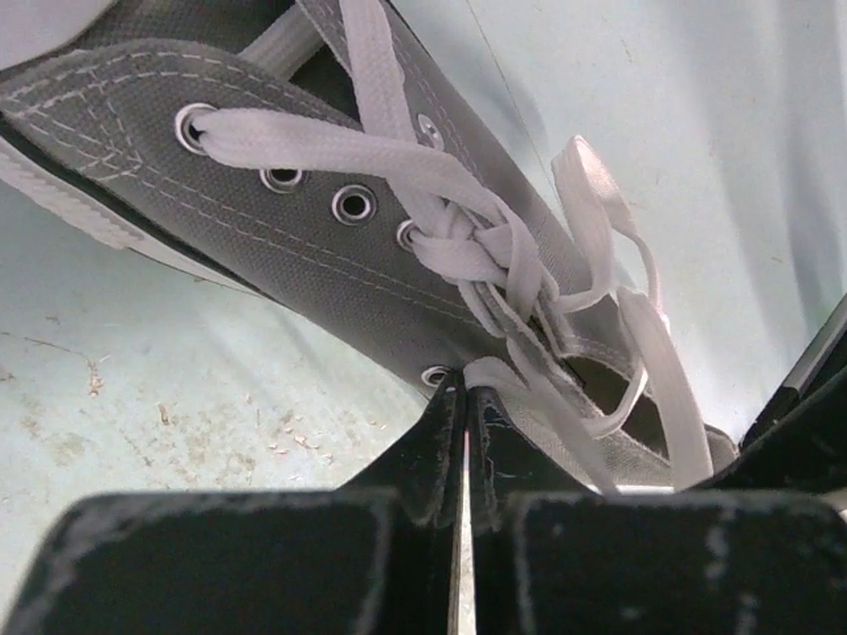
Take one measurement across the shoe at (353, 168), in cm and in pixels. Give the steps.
Physical span ≈ 6.6 cm
Edge pixels: (286, 306), (417, 41)
Span in pixels = √((417 - 286)² + (306 - 41)²) = 296 px
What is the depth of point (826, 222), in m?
0.375
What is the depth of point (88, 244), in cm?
13.2
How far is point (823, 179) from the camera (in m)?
0.365
